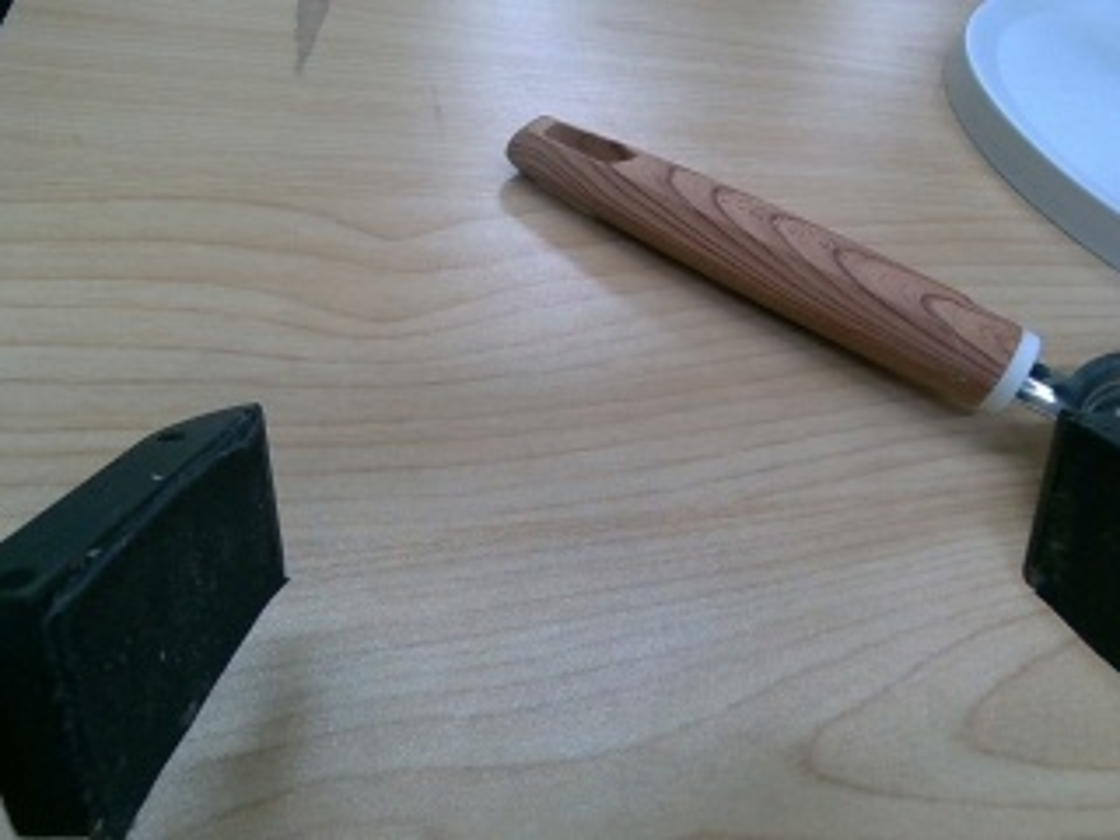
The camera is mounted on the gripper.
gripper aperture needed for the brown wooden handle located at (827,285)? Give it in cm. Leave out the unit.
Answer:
1.9
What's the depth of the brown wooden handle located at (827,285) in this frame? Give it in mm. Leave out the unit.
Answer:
154
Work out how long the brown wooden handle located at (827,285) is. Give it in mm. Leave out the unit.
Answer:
120
